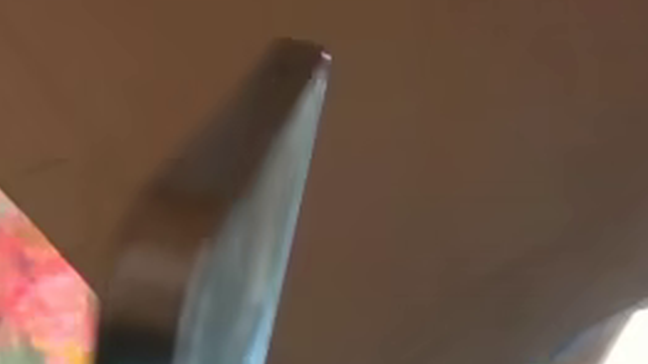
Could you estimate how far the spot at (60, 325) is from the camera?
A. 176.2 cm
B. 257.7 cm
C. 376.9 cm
B
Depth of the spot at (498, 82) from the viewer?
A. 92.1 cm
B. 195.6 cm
A
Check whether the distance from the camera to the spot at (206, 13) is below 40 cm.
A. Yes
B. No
B
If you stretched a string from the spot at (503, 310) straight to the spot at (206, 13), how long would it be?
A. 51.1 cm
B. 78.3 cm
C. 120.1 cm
A
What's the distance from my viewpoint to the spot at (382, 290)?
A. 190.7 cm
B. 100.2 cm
B
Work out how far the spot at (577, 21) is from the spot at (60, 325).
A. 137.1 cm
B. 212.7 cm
B
